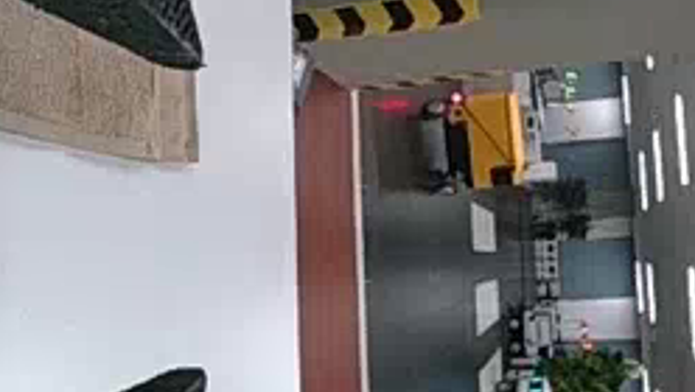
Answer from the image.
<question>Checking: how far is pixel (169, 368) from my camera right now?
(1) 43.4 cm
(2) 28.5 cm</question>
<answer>(1)</answer>
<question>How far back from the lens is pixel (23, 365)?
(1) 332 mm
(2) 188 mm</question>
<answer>(1)</answer>
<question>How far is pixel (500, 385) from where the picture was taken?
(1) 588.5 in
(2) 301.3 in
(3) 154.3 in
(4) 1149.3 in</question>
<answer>(2)</answer>
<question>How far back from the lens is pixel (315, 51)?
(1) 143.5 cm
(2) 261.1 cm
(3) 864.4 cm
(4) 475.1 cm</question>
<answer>(2)</answer>
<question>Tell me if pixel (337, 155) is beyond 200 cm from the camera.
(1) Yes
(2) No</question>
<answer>(1)</answer>
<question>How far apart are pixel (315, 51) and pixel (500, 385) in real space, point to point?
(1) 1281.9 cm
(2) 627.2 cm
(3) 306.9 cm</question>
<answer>(2)</answer>
